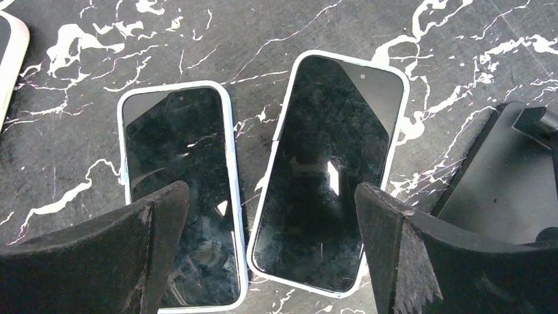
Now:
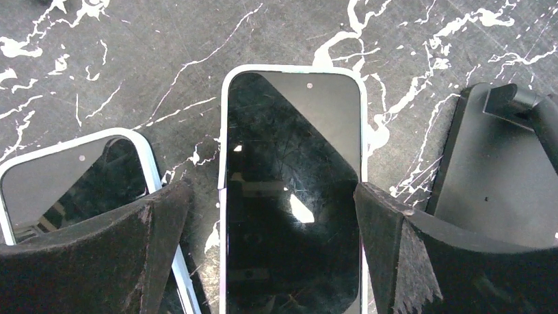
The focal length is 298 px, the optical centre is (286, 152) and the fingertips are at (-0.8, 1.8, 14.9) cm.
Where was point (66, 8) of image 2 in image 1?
out of view
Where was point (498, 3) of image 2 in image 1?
[555, 32]
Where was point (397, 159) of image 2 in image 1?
[426, 151]
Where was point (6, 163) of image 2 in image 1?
[128, 92]
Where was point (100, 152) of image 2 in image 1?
[194, 96]
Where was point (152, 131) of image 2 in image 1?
[233, 88]
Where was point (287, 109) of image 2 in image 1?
[340, 91]
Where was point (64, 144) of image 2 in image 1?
[168, 85]
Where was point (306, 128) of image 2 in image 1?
[351, 109]
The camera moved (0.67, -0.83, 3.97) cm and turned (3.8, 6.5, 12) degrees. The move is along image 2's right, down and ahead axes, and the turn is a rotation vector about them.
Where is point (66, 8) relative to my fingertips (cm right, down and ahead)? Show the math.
Match in image 1: out of view, so can't triangulate
Depth by eye ~ 16.0 cm
Right of the camera ~ -12.0 cm
Down from the camera ~ -7.9 cm
Offset = (right, down, depth) - fingertips = (-12.0, -7.9, 16.0) - (-0.8, 1.8, 14.9) = (-11.2, -9.7, 1.1) cm
Between the fingers? no
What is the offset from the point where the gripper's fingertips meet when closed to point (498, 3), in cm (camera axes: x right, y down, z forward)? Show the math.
Match in image 1: (555, 32)
Lens distortion: small
Without the rotation = (555, 32) rotated by (-3.8, -6.5, -12) degrees = (469, 19)
Parallax in x = 469 - 498 = -29 px
Pixels from centre = 469 - 286 = 183 px
Depth = (focal length * move right - pixels from centre * move ahead) / parallax = (298 * 0.67 - 183 * 3.97) / (-29) = (199.66 - 726.51) / (-29) = -526.85 / (-29) = 18.2 cm
Right of the camera ~ 13.2 cm
Down from the camera ~ -9.3 cm
Offset = (right, down, depth) - fingertips = (13.2, -9.3, 18.2) - (-0.8, 1.8, 14.9) = (14.0, -11.1, 3.3) cm
Between the fingers? no
